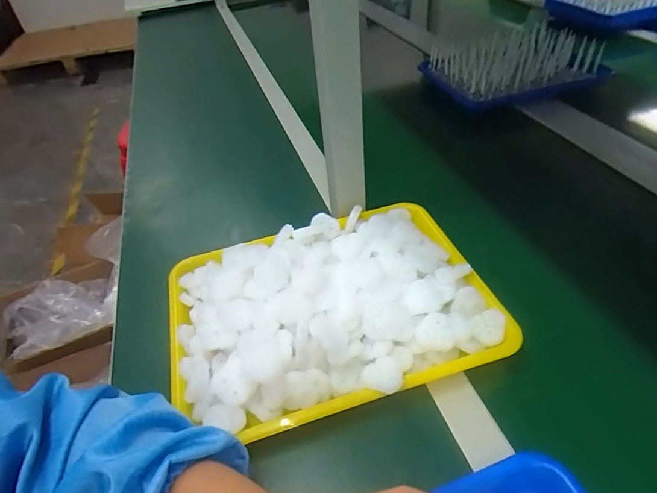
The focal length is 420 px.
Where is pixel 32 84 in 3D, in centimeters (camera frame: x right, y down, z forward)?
(-164.7, -90.3, 232.7)

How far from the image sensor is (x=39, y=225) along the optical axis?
1.538 metres

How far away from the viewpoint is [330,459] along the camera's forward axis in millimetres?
363

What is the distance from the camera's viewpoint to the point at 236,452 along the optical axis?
0.320 m

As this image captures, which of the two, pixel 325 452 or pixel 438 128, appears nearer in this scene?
pixel 325 452

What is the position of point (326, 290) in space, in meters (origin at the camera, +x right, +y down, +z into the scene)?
(-0.002, 0.044, 0.423)

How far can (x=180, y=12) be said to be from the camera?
4.605ft

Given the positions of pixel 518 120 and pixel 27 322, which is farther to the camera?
pixel 518 120

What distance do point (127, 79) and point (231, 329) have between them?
2.390 metres

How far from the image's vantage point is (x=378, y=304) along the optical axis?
42.0 cm

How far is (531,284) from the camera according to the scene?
2.842 feet

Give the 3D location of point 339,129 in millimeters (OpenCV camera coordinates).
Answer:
(14, -153, 548)

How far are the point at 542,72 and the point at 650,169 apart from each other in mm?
266

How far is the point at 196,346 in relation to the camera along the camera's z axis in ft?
1.356

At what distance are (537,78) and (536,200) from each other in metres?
0.240

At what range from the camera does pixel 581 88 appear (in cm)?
85.0

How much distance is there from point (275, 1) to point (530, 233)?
1330 mm

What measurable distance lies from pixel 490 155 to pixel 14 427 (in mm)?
875

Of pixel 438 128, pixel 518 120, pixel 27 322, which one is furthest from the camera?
pixel 438 128

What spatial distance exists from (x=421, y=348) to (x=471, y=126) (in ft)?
2.053

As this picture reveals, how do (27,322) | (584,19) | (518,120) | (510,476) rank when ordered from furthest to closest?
(584,19) > (518,120) > (27,322) > (510,476)

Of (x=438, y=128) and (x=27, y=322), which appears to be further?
(x=438, y=128)

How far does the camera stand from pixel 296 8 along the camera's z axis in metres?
1.731
